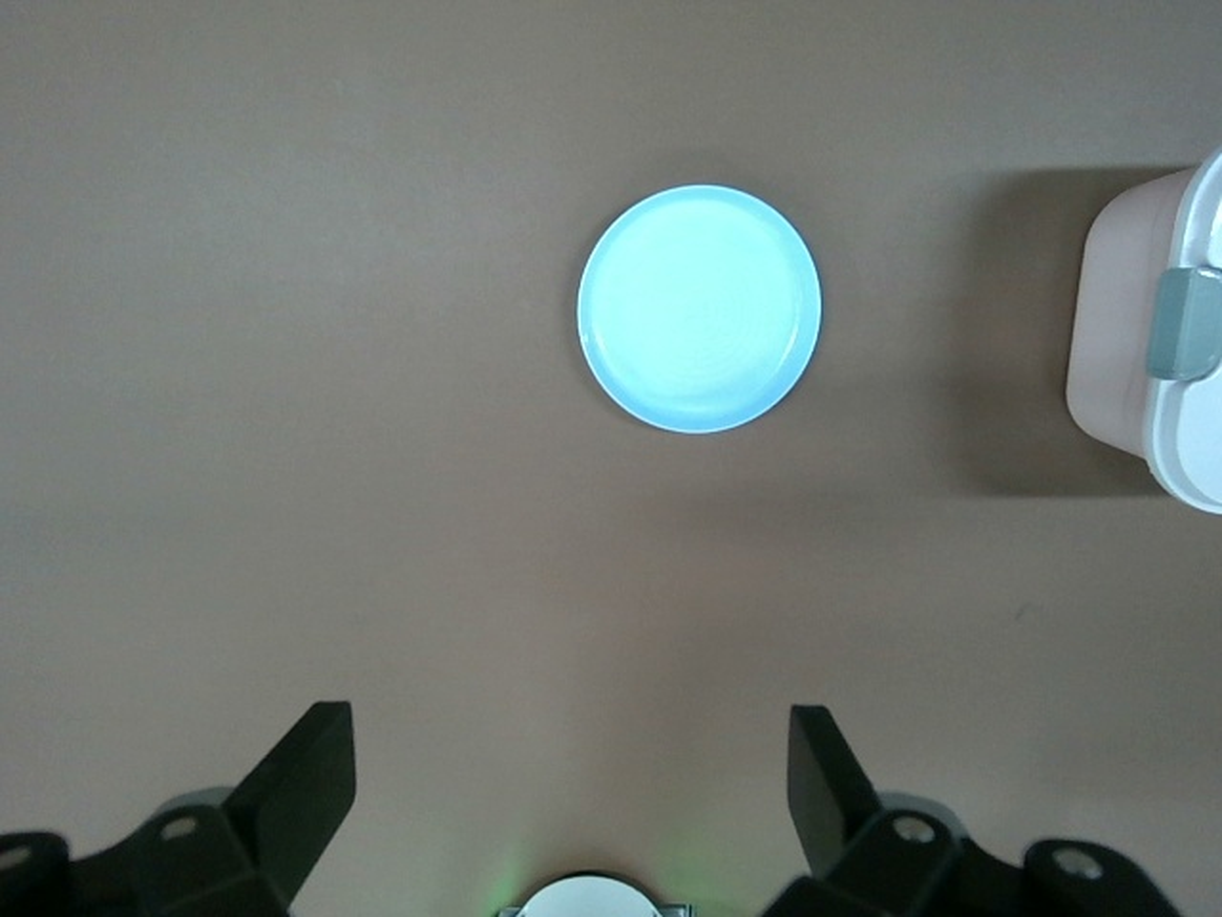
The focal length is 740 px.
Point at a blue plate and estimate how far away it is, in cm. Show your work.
Pixel: (697, 297)
Endpoints: (612, 396), (786, 222)
Size in pixels = √((786 - 612)² + (396 - 222)²) = 246 px
True size ≈ 18.6 cm
Distance from the camera = focal length × true size / size in pixels = 740 × 18.6 / 246 = 56.0 cm
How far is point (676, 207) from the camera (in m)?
0.56
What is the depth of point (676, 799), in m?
0.68
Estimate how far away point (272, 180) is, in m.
0.56
